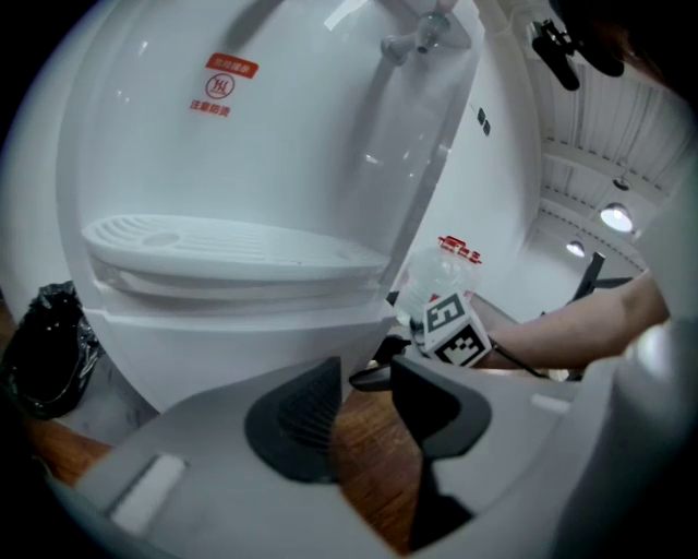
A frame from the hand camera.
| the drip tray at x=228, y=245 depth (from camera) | 7.0 cm |
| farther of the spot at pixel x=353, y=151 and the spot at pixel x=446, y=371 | The spot at pixel x=353, y=151 |
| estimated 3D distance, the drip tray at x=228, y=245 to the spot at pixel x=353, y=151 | 11.3 cm |
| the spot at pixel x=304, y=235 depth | 12.1 cm |
